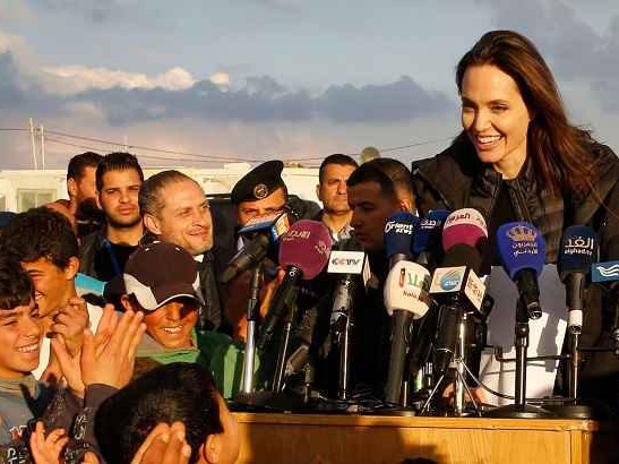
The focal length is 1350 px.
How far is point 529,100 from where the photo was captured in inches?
196

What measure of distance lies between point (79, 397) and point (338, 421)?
0.81 meters

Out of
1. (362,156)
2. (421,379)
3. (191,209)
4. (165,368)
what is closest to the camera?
(165,368)

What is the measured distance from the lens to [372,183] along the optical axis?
5744mm

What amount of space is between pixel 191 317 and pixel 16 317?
0.79 m

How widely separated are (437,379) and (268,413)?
56cm

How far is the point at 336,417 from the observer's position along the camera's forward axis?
4.28m

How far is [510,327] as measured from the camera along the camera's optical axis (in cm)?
484

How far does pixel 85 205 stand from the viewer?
894cm

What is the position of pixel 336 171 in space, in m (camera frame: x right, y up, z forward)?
(0.18, 0.39, 8.82)

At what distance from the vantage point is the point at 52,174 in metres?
30.6

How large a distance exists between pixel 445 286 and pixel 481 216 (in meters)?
0.44

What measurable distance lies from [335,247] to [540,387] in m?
1.02

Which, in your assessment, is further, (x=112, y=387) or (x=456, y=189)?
(x=456, y=189)

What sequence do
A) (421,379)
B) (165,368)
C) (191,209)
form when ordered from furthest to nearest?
(191,209)
(421,379)
(165,368)

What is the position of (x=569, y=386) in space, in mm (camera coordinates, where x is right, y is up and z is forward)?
(847, -503, 4416)

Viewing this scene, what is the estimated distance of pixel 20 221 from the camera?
19.3 ft

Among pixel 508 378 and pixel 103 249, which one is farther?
pixel 103 249

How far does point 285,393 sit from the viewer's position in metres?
4.79

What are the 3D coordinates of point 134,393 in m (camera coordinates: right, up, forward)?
(-0.46, -0.42, 3.54)

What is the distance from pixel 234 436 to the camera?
3.65m

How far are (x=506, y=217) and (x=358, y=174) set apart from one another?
100cm

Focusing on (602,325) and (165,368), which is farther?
(602,325)
